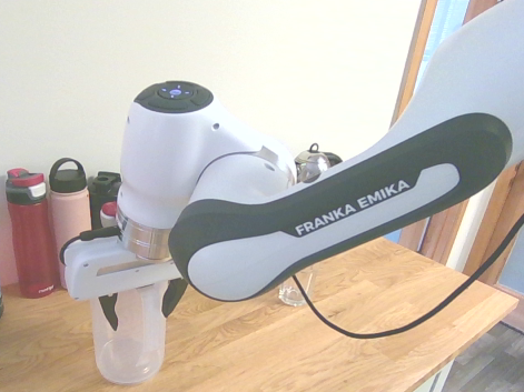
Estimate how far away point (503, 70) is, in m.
0.275
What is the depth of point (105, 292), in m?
0.520
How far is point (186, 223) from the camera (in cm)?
34.6
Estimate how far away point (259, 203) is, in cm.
33.1
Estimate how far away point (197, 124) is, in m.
0.376
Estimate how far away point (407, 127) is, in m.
0.292
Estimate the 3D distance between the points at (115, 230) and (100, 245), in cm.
2.4
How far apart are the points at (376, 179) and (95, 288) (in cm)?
33.9
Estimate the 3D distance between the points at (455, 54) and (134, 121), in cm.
25.2
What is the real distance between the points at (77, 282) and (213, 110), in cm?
24.4
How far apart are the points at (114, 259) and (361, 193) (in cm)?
28.5
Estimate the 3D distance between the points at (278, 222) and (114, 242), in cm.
23.0
